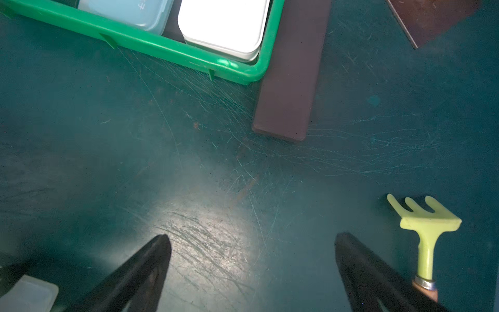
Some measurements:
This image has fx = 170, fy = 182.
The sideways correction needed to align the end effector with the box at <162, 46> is eighty-six millimetres to the left.
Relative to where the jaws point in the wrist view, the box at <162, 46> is ninety-five millimetres up.
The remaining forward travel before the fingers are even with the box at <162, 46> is one hundred thirty millimetres.
